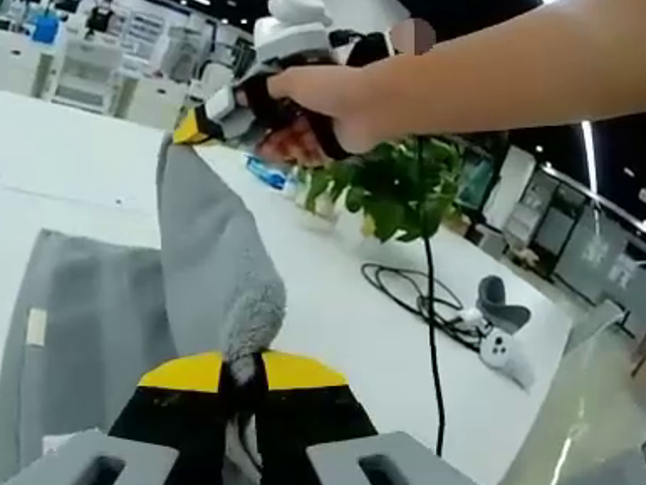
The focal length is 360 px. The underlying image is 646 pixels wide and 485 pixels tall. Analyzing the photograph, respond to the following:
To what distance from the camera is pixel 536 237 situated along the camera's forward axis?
5693 mm

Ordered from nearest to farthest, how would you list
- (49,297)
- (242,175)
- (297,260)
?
(49,297)
(297,260)
(242,175)

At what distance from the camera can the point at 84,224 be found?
0.388 metres

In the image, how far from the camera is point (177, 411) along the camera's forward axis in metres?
0.075

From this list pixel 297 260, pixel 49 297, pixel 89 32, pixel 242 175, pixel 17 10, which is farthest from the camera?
pixel 17 10

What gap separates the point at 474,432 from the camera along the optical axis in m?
0.389

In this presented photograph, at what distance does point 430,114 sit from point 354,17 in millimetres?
3531

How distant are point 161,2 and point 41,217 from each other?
6569 millimetres

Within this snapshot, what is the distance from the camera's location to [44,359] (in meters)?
0.205

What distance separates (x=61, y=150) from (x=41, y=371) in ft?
1.717

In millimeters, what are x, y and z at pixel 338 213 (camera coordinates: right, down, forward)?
(40, -75, 947)

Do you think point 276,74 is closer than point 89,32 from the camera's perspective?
Yes

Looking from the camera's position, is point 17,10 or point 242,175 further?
point 17,10

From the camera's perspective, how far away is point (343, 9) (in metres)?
2.947

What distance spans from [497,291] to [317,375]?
0.864 metres

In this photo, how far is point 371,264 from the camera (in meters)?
0.786

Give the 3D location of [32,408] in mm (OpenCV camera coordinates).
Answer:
(-189, 127, 166)

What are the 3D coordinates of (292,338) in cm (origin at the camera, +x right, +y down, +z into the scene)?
(-3.3, 11.5, 41.7)

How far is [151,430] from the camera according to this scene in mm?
66

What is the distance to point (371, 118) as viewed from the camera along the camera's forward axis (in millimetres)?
261

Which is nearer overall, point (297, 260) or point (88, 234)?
point (88, 234)

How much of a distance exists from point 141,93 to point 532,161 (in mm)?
6152

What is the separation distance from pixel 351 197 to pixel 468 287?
50.7 centimetres
